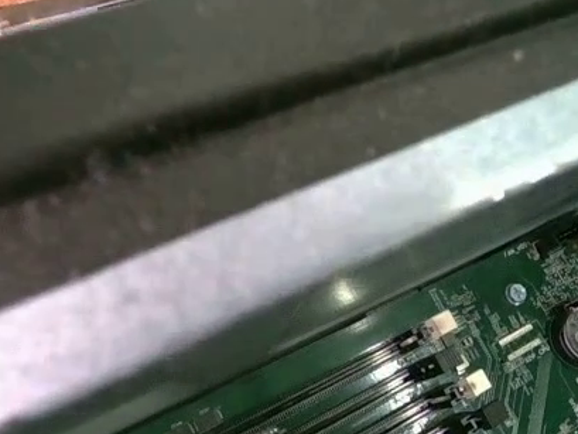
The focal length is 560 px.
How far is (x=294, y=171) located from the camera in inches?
1.22

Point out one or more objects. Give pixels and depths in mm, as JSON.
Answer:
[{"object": "grey case wall", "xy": [294, 270], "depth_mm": 29}]

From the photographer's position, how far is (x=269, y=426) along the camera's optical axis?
16.4 cm

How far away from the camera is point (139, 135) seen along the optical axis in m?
0.03

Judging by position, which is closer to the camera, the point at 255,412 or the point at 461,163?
the point at 461,163

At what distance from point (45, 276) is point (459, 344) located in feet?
0.56

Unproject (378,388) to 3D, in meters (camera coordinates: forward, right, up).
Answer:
(0.172, 0.028, -0.054)

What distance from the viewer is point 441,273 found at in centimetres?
18.8

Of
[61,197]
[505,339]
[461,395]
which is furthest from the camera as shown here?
[505,339]

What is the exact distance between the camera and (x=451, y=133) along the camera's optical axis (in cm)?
3.4

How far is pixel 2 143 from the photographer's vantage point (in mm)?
28

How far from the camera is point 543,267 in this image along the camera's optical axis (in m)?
0.20

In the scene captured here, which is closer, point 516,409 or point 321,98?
point 321,98

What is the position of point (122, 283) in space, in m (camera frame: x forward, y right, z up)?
(0.027, -0.008, -0.003)

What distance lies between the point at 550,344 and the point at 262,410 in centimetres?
10.4

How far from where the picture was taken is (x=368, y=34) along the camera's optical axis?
0.111ft
